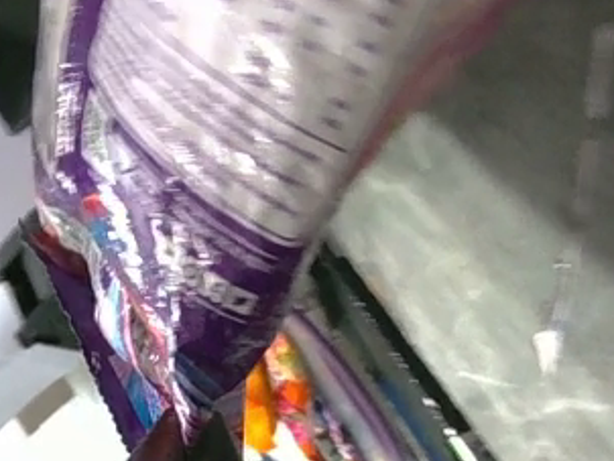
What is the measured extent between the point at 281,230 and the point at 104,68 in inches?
1.45

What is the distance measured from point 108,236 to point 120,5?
3.3cm

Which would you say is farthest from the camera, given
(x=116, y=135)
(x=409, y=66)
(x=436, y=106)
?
(x=436, y=106)

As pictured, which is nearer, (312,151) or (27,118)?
(312,151)

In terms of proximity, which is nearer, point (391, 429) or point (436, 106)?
point (436, 106)

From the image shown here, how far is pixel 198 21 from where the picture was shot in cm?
10.1

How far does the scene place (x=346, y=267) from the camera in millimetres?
381

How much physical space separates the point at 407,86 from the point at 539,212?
0.246ft

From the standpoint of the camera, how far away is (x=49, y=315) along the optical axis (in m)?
0.43

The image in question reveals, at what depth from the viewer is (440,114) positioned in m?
0.18

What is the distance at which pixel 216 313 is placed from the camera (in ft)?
0.36

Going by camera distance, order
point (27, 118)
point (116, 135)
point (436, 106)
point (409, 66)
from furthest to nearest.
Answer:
1. point (27, 118)
2. point (436, 106)
3. point (116, 135)
4. point (409, 66)

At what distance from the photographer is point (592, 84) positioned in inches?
4.87

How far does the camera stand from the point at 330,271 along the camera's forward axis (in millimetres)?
407

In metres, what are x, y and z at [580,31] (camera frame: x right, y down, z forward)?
(0.038, -0.027, 0.120)

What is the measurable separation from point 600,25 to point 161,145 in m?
0.06

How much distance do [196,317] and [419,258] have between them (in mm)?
153

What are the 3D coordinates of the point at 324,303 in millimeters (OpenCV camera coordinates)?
(9, 43, 461)

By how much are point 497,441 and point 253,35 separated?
21.9 centimetres

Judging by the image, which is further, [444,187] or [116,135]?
[444,187]

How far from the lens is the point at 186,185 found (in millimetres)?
106

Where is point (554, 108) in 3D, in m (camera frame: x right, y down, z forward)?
(0.039, -0.019, 0.137)

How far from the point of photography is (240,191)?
0.10 metres
